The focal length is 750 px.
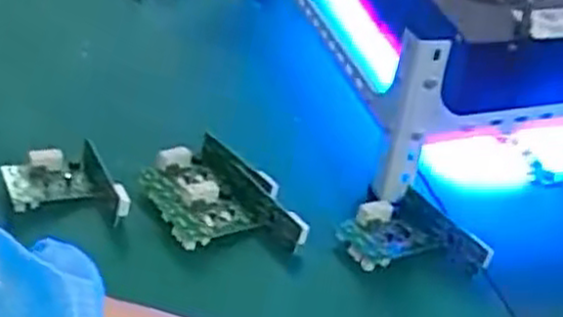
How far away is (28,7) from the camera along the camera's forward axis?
1.34m

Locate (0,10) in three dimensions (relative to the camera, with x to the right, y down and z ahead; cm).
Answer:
(-52.3, -27.5, 138.4)

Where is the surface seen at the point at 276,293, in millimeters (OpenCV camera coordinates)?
(-5, 120, 668)

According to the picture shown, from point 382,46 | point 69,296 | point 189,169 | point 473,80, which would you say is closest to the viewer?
point 69,296

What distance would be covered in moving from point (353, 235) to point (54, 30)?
0.83 meters

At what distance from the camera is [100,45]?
1237 millimetres

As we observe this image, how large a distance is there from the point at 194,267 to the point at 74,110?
698 millimetres

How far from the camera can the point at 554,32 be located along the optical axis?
675 mm

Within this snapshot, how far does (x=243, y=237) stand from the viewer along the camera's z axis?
676 millimetres

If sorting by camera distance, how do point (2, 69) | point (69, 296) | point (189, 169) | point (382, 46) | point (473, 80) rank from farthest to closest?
point (2, 69) > point (382, 46) > point (189, 169) > point (473, 80) > point (69, 296)

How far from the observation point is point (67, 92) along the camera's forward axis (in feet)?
4.20

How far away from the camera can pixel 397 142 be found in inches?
27.77

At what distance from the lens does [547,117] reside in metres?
0.70

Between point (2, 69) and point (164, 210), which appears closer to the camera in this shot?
point (164, 210)

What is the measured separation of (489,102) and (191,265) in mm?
296

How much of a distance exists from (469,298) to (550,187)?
176mm

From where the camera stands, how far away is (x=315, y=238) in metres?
0.67

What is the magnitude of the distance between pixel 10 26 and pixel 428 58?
3.228 ft

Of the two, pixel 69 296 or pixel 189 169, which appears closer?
pixel 69 296

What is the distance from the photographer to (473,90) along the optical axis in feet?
2.16

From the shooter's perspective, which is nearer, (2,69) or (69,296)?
(69,296)

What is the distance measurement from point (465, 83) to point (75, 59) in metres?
0.80

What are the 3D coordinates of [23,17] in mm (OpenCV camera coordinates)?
(-467, -256, 1350)
